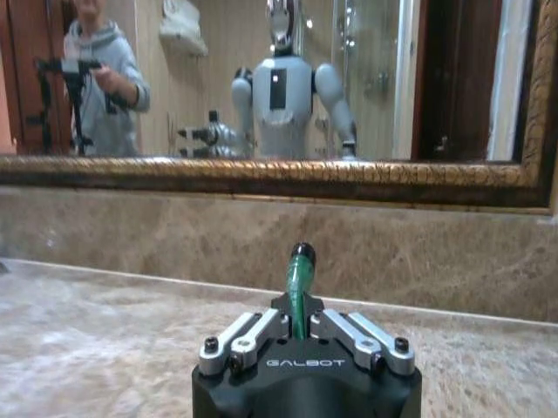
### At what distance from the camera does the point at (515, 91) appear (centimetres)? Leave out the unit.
40.3

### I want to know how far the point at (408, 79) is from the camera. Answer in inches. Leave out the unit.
66.2

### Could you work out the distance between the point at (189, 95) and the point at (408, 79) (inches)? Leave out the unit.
69.3

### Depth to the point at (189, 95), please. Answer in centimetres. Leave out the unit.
247.4

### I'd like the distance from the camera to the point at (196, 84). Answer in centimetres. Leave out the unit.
255.8

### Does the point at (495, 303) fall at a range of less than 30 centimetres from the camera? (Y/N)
N

